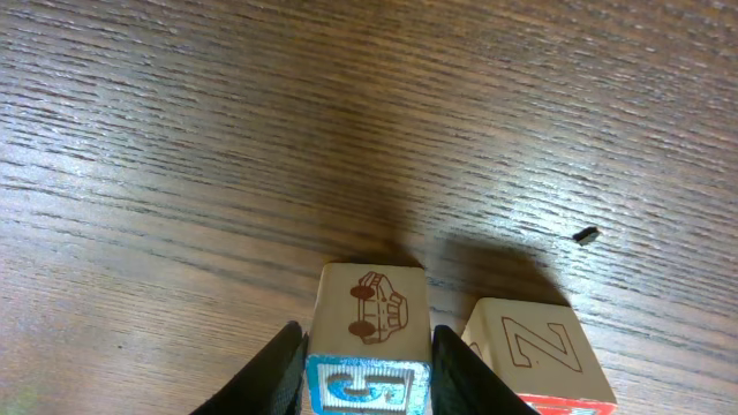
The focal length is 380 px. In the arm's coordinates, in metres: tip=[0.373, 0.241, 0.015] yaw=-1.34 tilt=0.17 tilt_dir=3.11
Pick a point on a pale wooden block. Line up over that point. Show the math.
Pale wooden block: at (367, 367)
Going straight down, the gripper lands at: (365, 343)
Gap right in the picture ≈ 0.001 m
Gap up in the picture ≈ 0.006 m (measured parallel to the ground, though from here the point appears below the landing spot)
Picture right, in the arm's axes = (cos(yaw), sin(yaw)) = (cos(-1.34), sin(-1.34)) = (0.229, -0.973)
Picture up, in the arm's axes = (-sin(yaw), cos(yaw)) = (0.973, 0.229)
Move = gap right × picture right + gap up × picture up = 0.001 × (0.229, -0.973) + 0.006 × (0.973, 0.229) = (0.006, 0.000) m
Target = tip + move = (0.373, 0.241) + (0.006, 0.000) = (0.379, 0.241) m
Distance to move = √(0.006² + 0.000²) = 0.006 m
Lined up already (within 0.02 m)? 0.006 < 0.02, so yes
